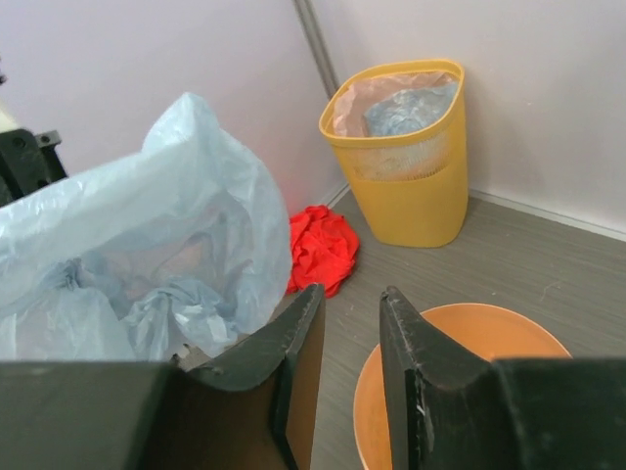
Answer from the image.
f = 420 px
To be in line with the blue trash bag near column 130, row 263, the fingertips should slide 0.102 meters to the left.
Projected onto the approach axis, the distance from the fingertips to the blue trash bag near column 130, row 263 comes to 0.035 meters.
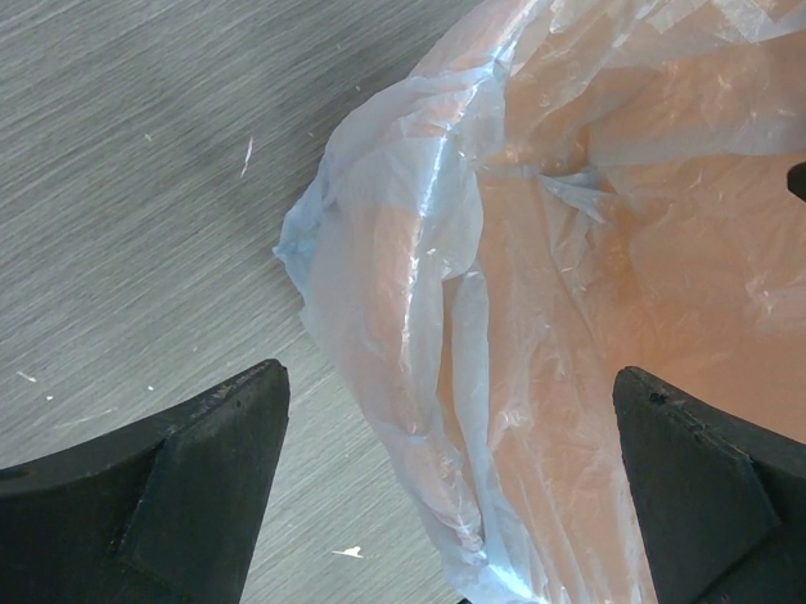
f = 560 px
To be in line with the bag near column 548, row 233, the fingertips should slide 0.064 meters to the right.
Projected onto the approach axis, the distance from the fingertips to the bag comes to 0.198 meters.
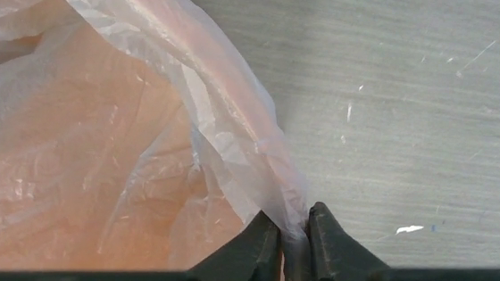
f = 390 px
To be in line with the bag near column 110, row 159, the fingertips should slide 0.157 meters to the left.
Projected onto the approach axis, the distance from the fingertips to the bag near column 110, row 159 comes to 0.127 meters.
